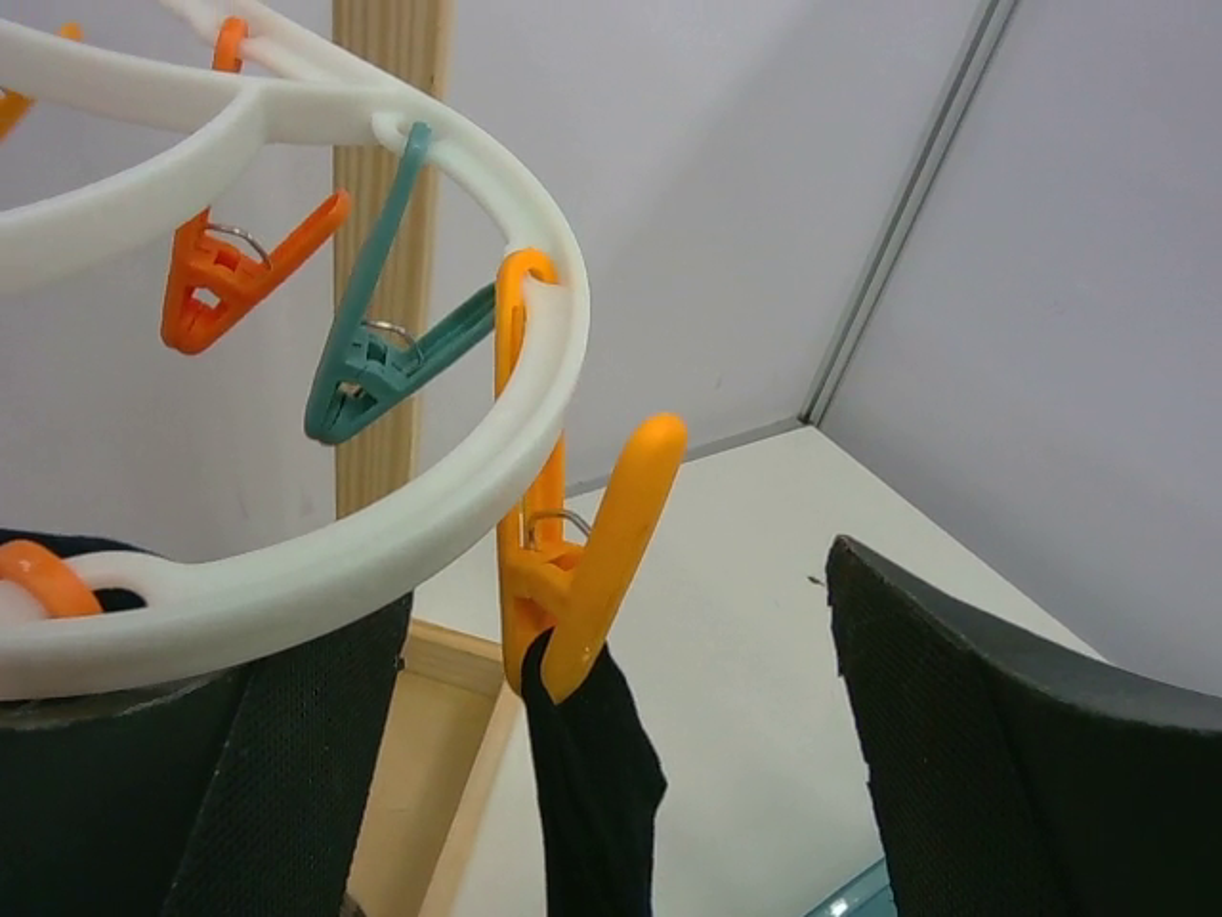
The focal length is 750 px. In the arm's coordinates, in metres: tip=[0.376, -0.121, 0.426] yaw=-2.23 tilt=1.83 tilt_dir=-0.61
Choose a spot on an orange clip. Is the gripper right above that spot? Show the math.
Orange clip: at (592, 583)
Spot straight below the gripper: below the picture
Gap right in the picture ≈ -0.006 m
Gap up in the picture ≈ -0.025 m, ignoring height (the point only appears above the landing spot because of the viewpoint)
Picture right, in the arm's axes = (cos(yaw), sin(yaw)) = (cos(-2.23), sin(-2.23)) = (-0.612, -0.790)
Picture up, in the arm's axes = (-sin(yaw), cos(yaw)) = (0.790, -0.612)
Move = gap right × picture right + gap up × picture up = -0.006 × (-0.612, -0.790) + (-0.025) × (0.790, -0.612) = (-0.016, 0.020) m
New position = tip + move = (0.376, -0.121) + (-0.016, 0.020) = (0.360, -0.101) m
Distance to move = √((-0.016)² + 0.020²) = 0.026 m
Lined up (within 0.02 m)? 0.026 ≥ 0.02, so no
